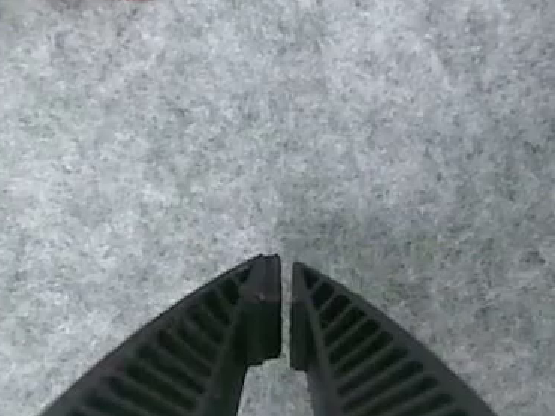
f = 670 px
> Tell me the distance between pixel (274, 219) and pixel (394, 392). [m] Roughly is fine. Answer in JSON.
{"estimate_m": 0.05}
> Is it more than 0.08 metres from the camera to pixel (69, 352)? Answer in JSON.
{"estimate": true}
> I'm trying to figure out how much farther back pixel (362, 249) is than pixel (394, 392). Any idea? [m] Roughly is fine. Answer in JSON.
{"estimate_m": 0.04}
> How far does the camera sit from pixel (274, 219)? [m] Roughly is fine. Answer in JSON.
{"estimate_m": 0.14}
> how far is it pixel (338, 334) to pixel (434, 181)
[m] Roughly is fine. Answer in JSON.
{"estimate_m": 0.04}
